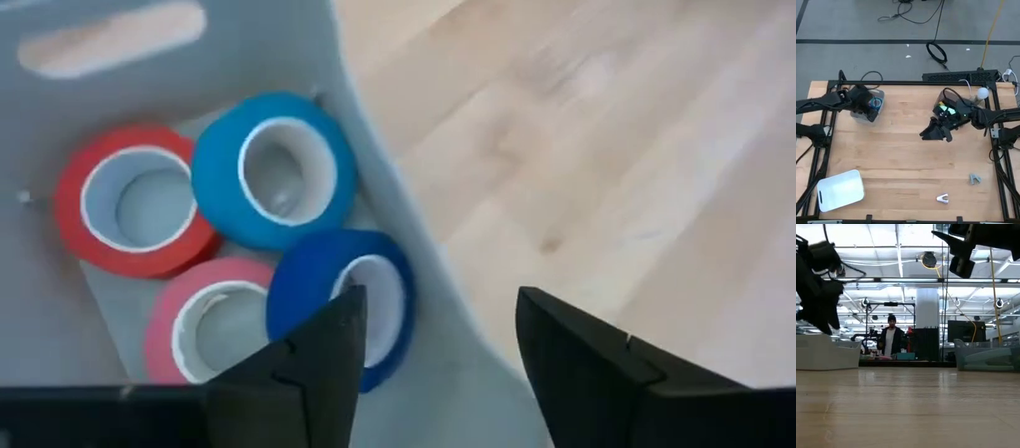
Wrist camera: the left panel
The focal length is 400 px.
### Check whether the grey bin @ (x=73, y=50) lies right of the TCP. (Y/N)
N

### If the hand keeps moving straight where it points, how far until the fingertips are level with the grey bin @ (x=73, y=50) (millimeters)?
52 mm

